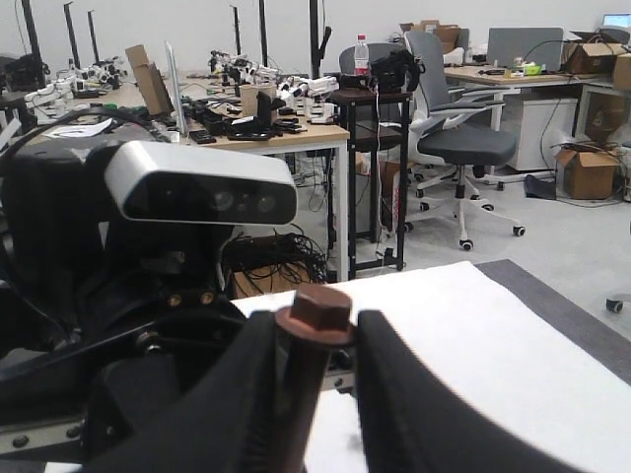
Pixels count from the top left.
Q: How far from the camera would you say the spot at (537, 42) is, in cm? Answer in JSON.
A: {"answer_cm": 345.0}
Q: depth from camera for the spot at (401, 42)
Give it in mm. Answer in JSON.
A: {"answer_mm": 2500}
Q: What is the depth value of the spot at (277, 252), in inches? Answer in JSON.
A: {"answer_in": 84.5}
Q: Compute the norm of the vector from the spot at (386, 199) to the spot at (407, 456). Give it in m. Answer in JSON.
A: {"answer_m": 2.628}
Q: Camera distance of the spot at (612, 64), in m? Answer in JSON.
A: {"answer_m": 3.205}
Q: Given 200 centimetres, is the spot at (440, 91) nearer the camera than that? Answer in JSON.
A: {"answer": false}
